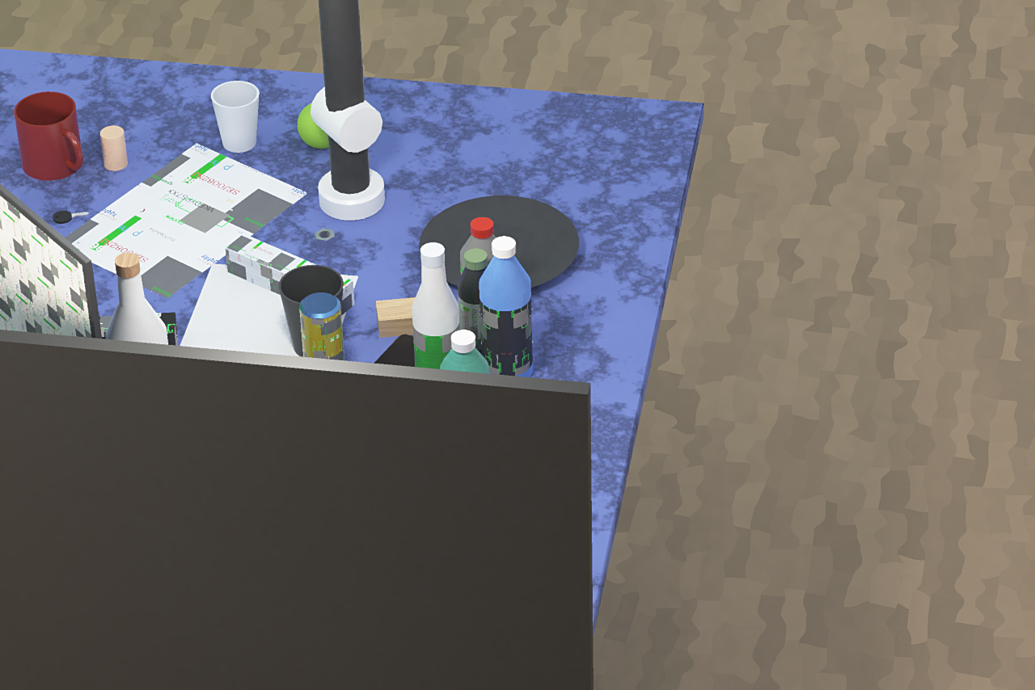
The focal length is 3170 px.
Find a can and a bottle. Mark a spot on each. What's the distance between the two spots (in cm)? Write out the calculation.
Can: at (322, 326), depth ≈ 407.0 cm
Bottle: at (433, 310), depth ≈ 403.3 cm
Gap in the image plane ≈ 14.6 cm
Depth gap = 407.0 - 403.3 = 3.7 cm
Distance = sqrt(gap in the image plane^2 + depth gap^2) = sqrt(14.6^2 + 3.7^2) = 15.1 cm
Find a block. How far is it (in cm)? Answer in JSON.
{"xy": [394, 317], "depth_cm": 422.3}
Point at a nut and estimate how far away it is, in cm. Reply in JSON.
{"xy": [324, 237], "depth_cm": 440.8}
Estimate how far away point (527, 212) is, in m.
4.424
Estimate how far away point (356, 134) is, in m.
4.355
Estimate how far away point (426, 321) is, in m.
4.040
